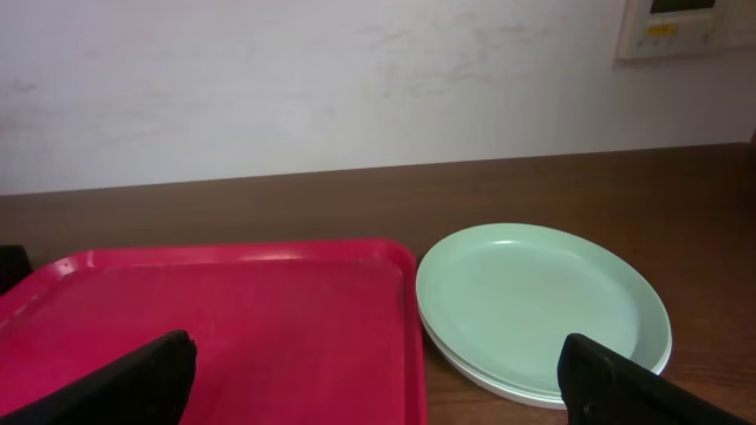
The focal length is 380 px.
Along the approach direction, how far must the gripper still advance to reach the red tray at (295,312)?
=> The red tray at (295,312): 8.1 inches.
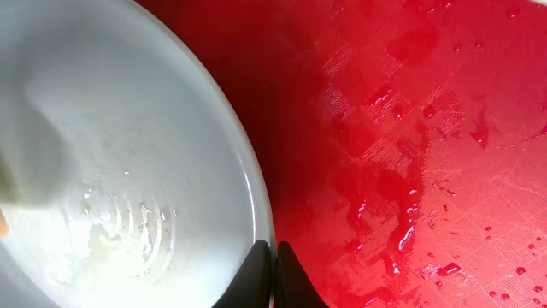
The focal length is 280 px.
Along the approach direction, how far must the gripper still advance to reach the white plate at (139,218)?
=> The white plate at (139,218): 1.0 inches.
